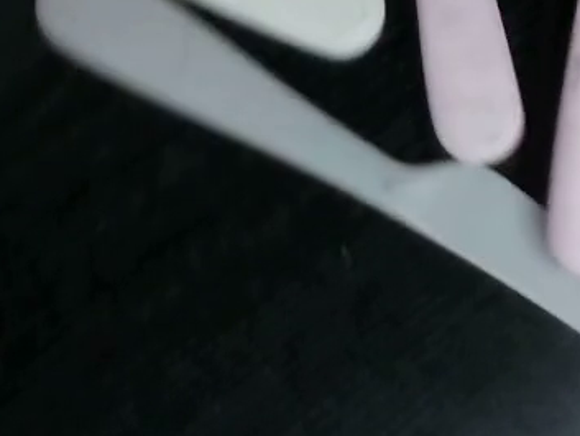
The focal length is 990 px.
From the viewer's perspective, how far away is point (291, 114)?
25.0 cm

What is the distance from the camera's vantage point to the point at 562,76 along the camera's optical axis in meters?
0.257

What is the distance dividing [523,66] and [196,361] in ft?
0.372

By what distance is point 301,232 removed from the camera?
25.2cm

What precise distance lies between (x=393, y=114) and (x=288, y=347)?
0.215 ft

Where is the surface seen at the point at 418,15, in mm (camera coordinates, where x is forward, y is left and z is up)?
(254, -33, 52)

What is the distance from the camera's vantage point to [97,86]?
0.803 feet

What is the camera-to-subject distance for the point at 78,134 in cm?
24.5

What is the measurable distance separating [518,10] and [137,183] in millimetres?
108

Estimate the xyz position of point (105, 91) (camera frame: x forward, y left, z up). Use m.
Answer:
(0.245, 0.045, 0.031)

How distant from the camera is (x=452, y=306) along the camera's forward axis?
0.257 meters

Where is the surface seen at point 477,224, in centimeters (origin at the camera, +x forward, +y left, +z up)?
(25.7, -4.9, -0.2)

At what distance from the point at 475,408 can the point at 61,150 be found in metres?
0.124

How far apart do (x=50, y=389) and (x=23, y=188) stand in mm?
49

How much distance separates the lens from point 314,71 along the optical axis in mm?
251

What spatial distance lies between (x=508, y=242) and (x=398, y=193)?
0.032 metres

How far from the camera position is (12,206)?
0.244 m

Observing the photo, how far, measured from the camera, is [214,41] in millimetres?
248
